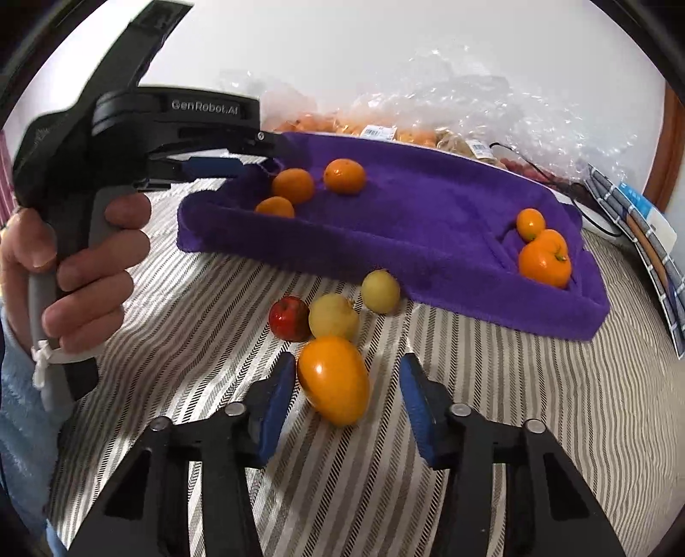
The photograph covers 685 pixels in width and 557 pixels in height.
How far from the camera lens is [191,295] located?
0.170 metres

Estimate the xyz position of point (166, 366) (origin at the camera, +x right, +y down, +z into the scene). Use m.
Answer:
(-0.110, 0.046, 0.129)

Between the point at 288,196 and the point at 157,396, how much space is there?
0.191 m

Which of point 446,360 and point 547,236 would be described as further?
point 547,236

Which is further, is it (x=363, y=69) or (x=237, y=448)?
(x=363, y=69)

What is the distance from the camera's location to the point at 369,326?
155mm

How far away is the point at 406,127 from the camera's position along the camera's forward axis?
0.343 metres

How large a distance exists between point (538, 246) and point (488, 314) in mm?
64

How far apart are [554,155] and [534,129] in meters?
0.064

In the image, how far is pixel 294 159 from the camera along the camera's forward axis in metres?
0.280

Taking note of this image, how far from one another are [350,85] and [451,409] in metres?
0.513

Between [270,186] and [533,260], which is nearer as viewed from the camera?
[533,260]

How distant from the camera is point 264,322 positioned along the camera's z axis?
0.156 metres

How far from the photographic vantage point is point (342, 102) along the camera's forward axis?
1.305 feet

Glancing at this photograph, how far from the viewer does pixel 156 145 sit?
8.1cm

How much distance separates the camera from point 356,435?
11.2cm

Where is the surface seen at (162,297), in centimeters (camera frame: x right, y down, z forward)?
(-14.3, 0.4, 16.8)
